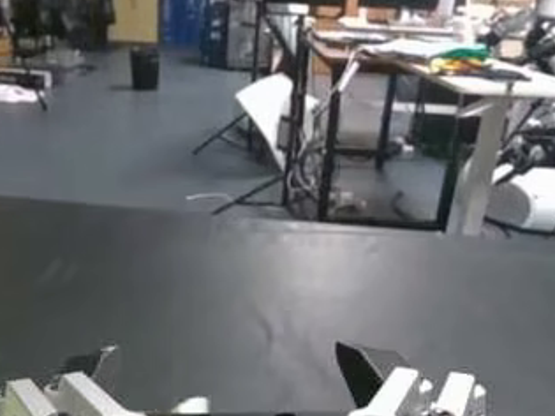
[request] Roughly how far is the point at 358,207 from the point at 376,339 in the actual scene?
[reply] approximately 240.2 cm
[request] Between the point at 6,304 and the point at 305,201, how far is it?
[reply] approximately 223.5 cm
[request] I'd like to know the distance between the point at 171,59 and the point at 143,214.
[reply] approximately 665.2 cm
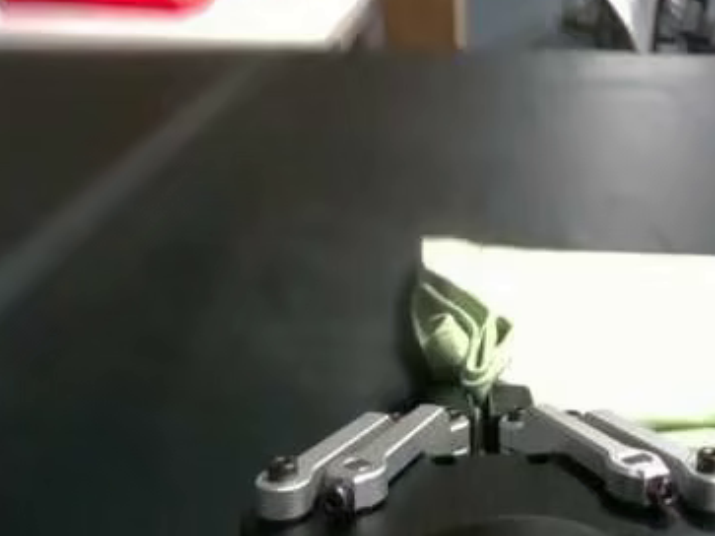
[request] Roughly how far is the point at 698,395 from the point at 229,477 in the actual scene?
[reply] approximately 17.5 cm
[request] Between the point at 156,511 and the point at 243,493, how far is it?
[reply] approximately 2.6 cm
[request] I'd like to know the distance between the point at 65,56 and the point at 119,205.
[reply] approximately 32.7 cm
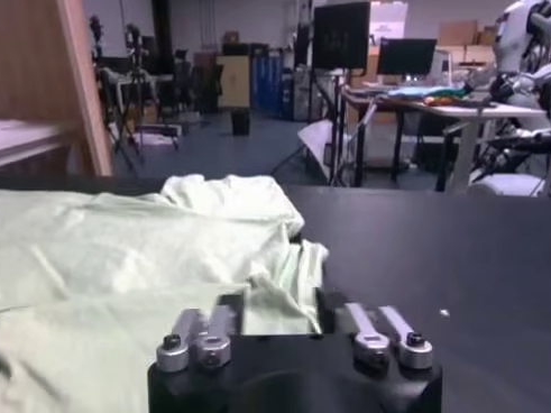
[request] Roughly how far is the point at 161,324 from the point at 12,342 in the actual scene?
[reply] approximately 9.0 cm
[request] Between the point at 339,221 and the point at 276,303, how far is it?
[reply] approximately 19.7 cm
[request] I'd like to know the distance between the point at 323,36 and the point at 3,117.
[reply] approximately 157.7 cm
